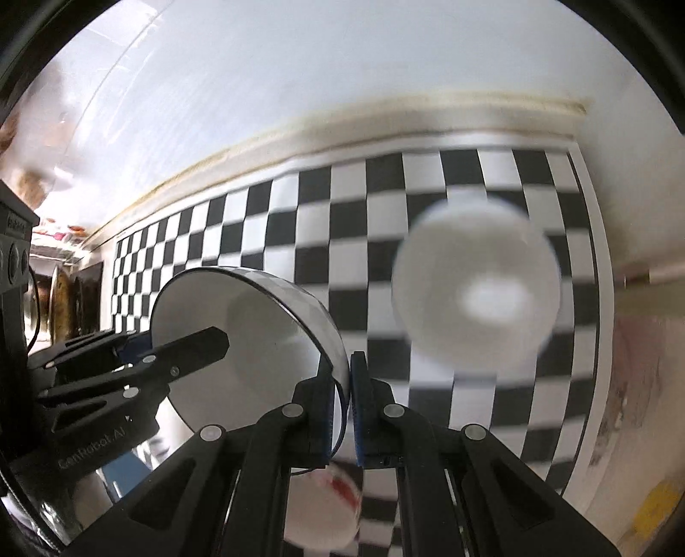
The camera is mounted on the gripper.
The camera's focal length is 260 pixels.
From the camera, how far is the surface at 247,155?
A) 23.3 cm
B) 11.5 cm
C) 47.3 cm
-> A)
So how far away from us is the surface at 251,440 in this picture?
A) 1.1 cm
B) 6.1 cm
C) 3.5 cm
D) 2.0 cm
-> B)
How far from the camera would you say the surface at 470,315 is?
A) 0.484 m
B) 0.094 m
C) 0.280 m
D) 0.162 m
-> D)
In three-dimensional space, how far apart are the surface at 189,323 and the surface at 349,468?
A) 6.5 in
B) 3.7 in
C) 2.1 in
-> A)
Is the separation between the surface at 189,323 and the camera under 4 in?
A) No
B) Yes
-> A)
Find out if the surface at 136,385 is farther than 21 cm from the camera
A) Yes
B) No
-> B)
